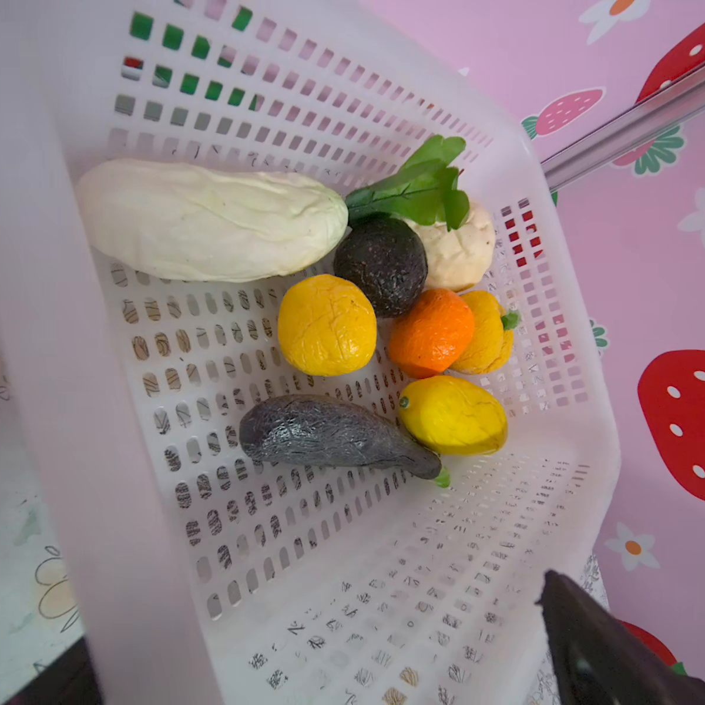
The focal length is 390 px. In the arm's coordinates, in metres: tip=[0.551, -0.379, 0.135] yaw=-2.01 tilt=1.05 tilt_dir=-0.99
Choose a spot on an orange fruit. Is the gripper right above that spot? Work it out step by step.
Orange fruit: at (429, 332)
Spot straight below the gripper: (177, 570)
Offset right in the image ≈ 0.117 m
Offset up in the image ≈ 0.126 m
Image right, in the arm's axes = (cos(yaw), sin(yaw)) = (cos(-2.01), sin(-2.01)) = (-0.425, -0.905)
Image up, in the arm's axes = (-sin(yaw), cos(yaw)) = (0.905, -0.425)
Move = offset right * image right + offset up * image up = 0.117 * (-0.425, -0.905) + 0.126 * (0.905, -0.425) = (0.064, -0.159) m
Target = tip + move = (0.551, -0.379) + (0.064, -0.159) = (0.615, -0.538) m
Distance to move = sqrt(0.064^2 + (-0.159)^2) = 0.171 m
Lined up (within 0.02 m)? 0.171 >= 0.02, so no
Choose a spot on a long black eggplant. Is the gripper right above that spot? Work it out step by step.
Long black eggplant: at (332, 433)
Spot straight below the gripper: (177, 570)
Offset right in the image ≈ 0.049 m
Offset up in the image ≈ 0.056 m
Image right, in the arm's axes = (cos(yaw), sin(yaw)) = (cos(-2.01), sin(-2.01)) = (-0.425, -0.905)
Image up, in the arm's axes = (-sin(yaw), cos(yaw)) = (0.905, -0.425)
Move = offset right * image right + offset up * image up = 0.049 * (-0.425, -0.905) + 0.056 * (0.905, -0.425) = (0.030, -0.068) m
Target = tip + move = (0.551, -0.379) + (0.030, -0.068) = (0.581, -0.447) m
Distance to move = sqrt(0.030^2 + (-0.068)^2) = 0.074 m
Lined up (within 0.02 m)? 0.074 >= 0.02, so no
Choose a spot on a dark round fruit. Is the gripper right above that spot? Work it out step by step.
Dark round fruit: at (380, 265)
Spot straight below the gripper: (177, 570)
Offset right in the image ≈ 0.072 m
Offset up in the image ≈ 0.152 m
Image right, in the arm's axes = (cos(yaw), sin(yaw)) = (cos(-2.01), sin(-2.01)) = (-0.425, -0.905)
Image up, in the arm's axes = (-sin(yaw), cos(yaw)) = (0.905, -0.425)
Move = offset right * image right + offset up * image up = 0.072 * (-0.425, -0.905) + 0.152 * (0.905, -0.425) = (0.107, -0.130) m
Target = tip + move = (0.551, -0.379) + (0.107, -0.130) = (0.658, -0.509) m
Distance to move = sqrt(0.107^2 + (-0.130)^2) = 0.168 m
Lined up (within 0.02 m)? 0.168 >= 0.02, so no
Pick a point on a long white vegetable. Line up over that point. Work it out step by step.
Long white vegetable: at (210, 219)
Spot straight below the gripper: (177, 570)
Offset right in the image ≈ -0.026 m (measured parallel to the ground, though from here the point appears right of the landing spot)
Offset up in the image ≈ 0.128 m
Image right, in the arm's axes = (cos(yaw), sin(yaw)) = (cos(-2.01), sin(-2.01)) = (-0.425, -0.905)
Image up, in the arm's axes = (-sin(yaw), cos(yaw)) = (0.905, -0.425)
Move = offset right * image right + offset up * image up = -0.026 * (-0.425, -0.905) + 0.128 * (0.905, -0.425) = (0.127, -0.031) m
Target = tip + move = (0.551, -0.379) + (0.127, -0.031) = (0.678, -0.410) m
Distance to move = sqrt(0.127^2 + (-0.031)^2) = 0.131 m
Lined up to begin with (within 0.02 m)? 0.131 >= 0.02, so no
